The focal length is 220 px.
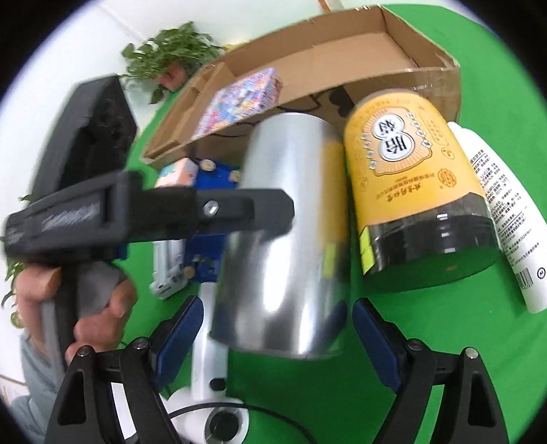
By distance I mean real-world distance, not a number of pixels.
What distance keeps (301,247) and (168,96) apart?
1.161 m

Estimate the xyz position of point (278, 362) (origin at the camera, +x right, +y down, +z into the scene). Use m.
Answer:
(0.004, 0.119, 0.157)

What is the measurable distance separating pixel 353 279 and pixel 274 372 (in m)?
0.104

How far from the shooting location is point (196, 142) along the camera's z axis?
0.241 m

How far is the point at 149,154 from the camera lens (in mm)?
309

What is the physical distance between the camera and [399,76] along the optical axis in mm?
126

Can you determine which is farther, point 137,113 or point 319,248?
point 137,113

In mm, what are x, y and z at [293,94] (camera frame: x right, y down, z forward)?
(30, -201, 298)

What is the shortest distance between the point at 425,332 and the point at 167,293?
0.906 ft

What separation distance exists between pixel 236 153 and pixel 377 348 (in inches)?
9.66

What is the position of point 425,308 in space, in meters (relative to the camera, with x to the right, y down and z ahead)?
(0.111, 0.061, 0.120)

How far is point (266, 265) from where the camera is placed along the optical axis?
0.105 m

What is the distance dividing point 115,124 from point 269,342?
126 millimetres

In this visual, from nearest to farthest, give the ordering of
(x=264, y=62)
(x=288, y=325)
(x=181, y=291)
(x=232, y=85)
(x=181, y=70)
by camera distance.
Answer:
(x=288, y=325), (x=181, y=291), (x=232, y=85), (x=264, y=62), (x=181, y=70)

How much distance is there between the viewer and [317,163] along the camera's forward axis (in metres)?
0.126

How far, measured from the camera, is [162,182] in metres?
0.267

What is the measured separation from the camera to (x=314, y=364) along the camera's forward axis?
143 mm

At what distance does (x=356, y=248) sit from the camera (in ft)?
0.544

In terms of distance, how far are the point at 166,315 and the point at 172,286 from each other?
0.052 m

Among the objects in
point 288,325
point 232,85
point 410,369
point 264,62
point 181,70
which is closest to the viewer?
point 410,369

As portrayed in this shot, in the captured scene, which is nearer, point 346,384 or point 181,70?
point 346,384

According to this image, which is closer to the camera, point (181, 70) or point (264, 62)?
point (264, 62)

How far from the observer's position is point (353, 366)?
0.128 meters
